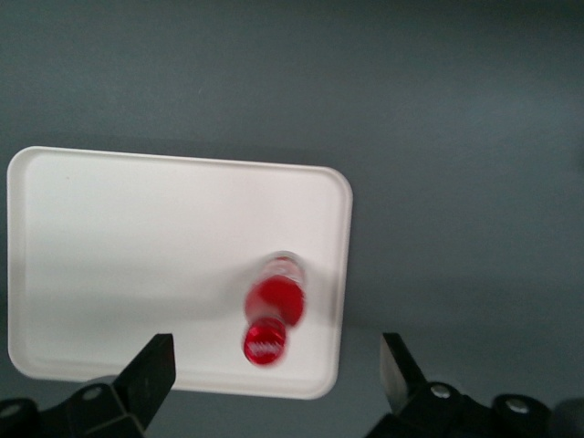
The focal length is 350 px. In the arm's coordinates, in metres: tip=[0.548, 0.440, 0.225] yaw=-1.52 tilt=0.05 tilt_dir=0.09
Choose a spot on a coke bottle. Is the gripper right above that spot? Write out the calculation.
Coke bottle: pixel (274, 305)
Going straight down, the gripper lands at: (289, 248)
Error right in the picture ≈ -0.008 m
Error up in the picture ≈ -0.017 m
Picture right, in the arm's axes = (cos(yaw), sin(yaw)) = (cos(-1.52), sin(-1.52)) = (0.051, -0.999)
Picture up, in the arm's axes = (-sin(yaw), cos(yaw)) = (0.999, 0.051)
Move = error right · picture right + error up · picture up = -0.008 · (0.051, -0.999) + (-0.017) · (0.999, 0.051) = (-0.017, 0.007) m
Target = tip + move = (0.548, 0.440) + (-0.017, 0.007) = (0.531, 0.447) m
Length of the move = √((-0.017)² + 0.007²) = 0.018 m
Lined up (within 0.02 m)? 0.018 < 0.02, so yes
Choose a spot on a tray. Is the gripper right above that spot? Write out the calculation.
Tray: pixel (136, 246)
Going straight down, the gripper lands at: (289, 248)
Error right in the picture ≈ -0.174 m
Error up in the picture ≈ 0.005 m
Picture right, in the arm's axes = (cos(yaw), sin(yaw)) = (cos(-1.52), sin(-1.52)) = (0.051, -0.999)
Picture up, in the arm's axes = (-sin(yaw), cos(yaw)) = (0.999, 0.051)
Move = error right · picture right + error up · picture up = -0.174 · (0.051, -0.999) + 0.005 · (0.999, 0.051) = (-0.004, 0.174) m
Target = tip + move = (0.548, 0.440) + (-0.004, 0.174) = (0.544, 0.614) m
Length of the move = √((-0.004)² + 0.174²) = 0.174 m
Lined up (within 0.02 m)? 0.174 ≥ 0.02, so no
